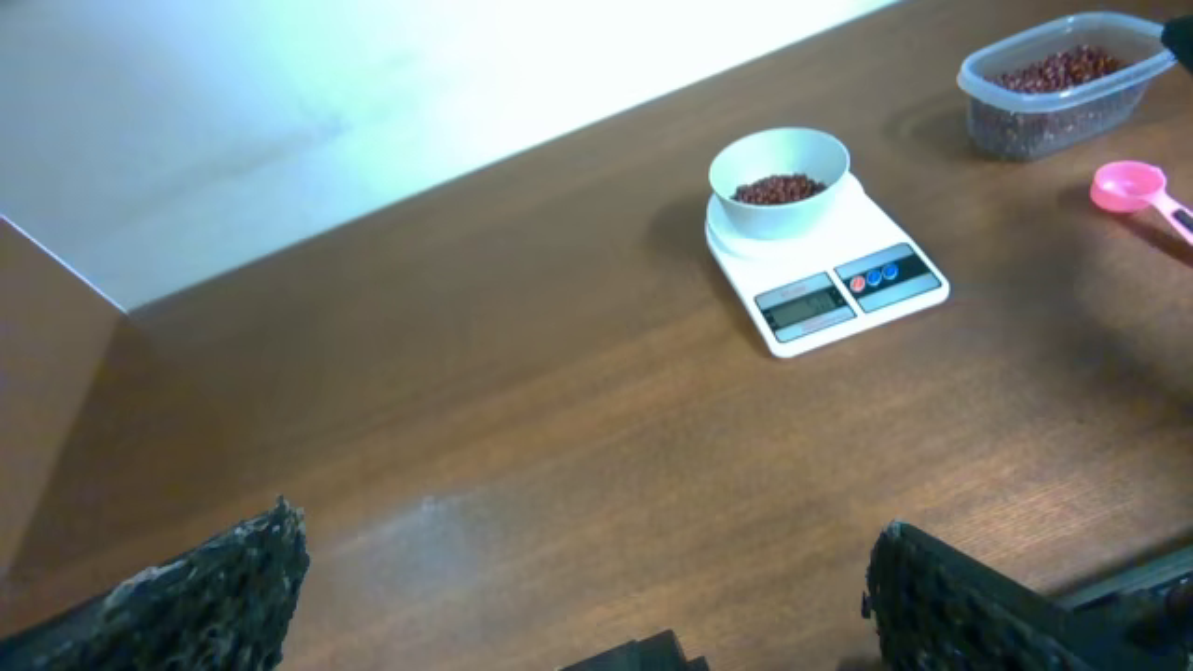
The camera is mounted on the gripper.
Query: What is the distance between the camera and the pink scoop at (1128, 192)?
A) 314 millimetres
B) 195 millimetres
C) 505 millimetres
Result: C
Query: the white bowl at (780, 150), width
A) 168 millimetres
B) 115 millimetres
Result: B
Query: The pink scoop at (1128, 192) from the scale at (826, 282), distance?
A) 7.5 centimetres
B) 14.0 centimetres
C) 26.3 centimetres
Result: C
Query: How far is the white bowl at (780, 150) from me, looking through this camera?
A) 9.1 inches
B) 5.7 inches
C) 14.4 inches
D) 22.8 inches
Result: D
